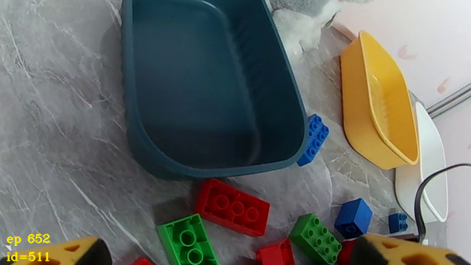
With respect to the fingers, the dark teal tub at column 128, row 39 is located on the left.
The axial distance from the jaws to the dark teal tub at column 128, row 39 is 140 millimetres.
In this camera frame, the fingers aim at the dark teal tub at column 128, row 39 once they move up.
